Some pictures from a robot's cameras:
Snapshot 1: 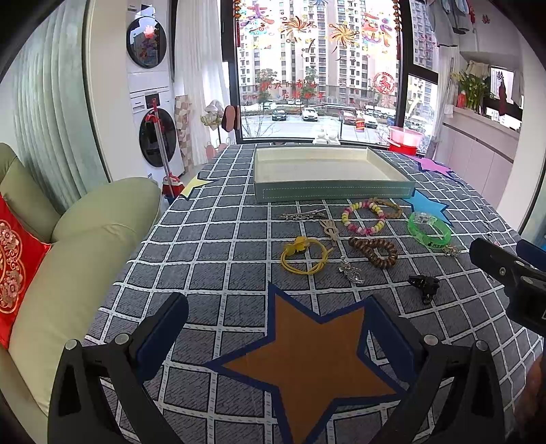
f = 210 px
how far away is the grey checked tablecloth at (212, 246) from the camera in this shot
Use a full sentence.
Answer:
The camera is separated from the grey checked tablecloth at (212, 246) by 25.0 cm.
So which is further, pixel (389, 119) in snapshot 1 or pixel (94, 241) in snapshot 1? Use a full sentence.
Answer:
Between pixel (389, 119) in snapshot 1 and pixel (94, 241) in snapshot 1, the more distant from the lens is pixel (389, 119) in snapshot 1.
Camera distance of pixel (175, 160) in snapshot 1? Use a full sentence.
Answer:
The distance between the lens and pixel (175, 160) in snapshot 1 is 167.4 cm.
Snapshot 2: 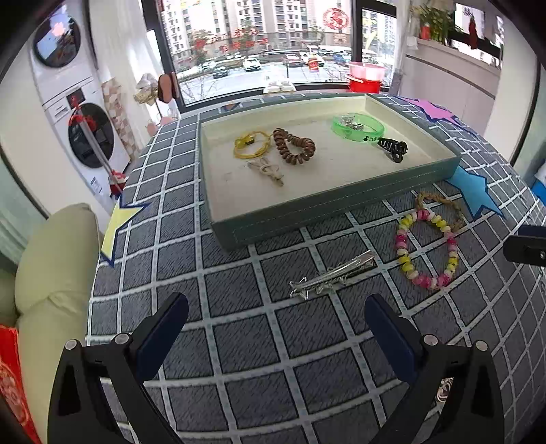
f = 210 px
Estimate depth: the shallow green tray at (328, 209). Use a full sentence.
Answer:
The shallow green tray at (328, 209) lies at roughly 15.8 cm from the camera.
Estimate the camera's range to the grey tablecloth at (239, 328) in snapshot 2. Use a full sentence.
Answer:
From the look of it, the grey tablecloth at (239, 328) in snapshot 2 is 12.5 cm from the camera.
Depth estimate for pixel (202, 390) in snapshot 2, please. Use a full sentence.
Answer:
The distance between the lens and pixel (202, 390) in snapshot 2 is 10.0 cm.
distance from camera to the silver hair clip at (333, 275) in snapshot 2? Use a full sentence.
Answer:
From the look of it, the silver hair clip at (333, 275) in snapshot 2 is 13.5 cm from the camera.
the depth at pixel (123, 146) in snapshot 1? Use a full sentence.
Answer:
Relative to the camera, pixel (123, 146) in snapshot 1 sits at a depth of 77.2 cm.
